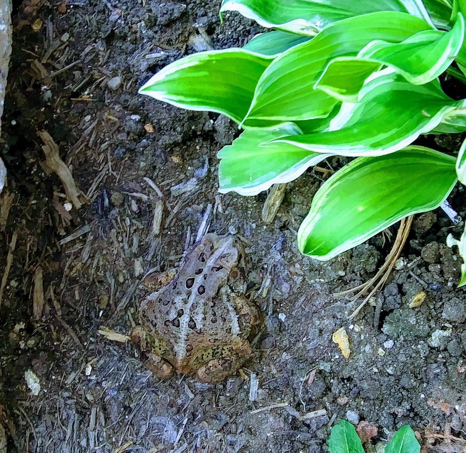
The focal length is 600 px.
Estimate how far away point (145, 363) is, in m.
0.354
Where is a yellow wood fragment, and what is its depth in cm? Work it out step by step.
Pixel: (113, 335)
Endpoints: (98, 330), (128, 340)
Size in pixels = √((128 − 98)² + (340 − 330)²) = 32 px
Physical size ≈ 1.8 cm
Depth = focal length × physical size / size in pixels = 600 × 1.8 / 32 = 33.8 cm
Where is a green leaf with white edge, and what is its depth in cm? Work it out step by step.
Pixel: (312, 60)
Endpoints: (244, 123), (403, 13)
Size in pixels = √((403 − 244)² + (123 − 13)²) = 193 px
Physical size ≈ 8.5 cm
Depth = focal length × physical size / size in pixels = 600 × 8.5 / 193 = 26.4 cm
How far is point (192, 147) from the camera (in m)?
0.351
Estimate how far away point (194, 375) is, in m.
0.354
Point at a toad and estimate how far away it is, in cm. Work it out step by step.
Pixel: (200, 314)
Endpoints: (166, 377), (232, 236)
Size in pixels = √((232 − 166)² + (377 − 236)²) = 156 px
Physical size ≈ 9.1 cm
Depth = focal length × physical size / size in pixels = 600 × 9.1 / 156 = 35.0 cm
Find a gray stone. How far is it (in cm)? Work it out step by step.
Pixel: (224, 130)
Endpoints: (222, 115), (226, 144)
Size in pixels = √((226 − 222)² + (144 − 115)²) = 29 px
Physical size ≈ 1.7 cm
Depth = focal length × physical size / size in pixels = 600 × 1.7 / 29 = 35.2 cm
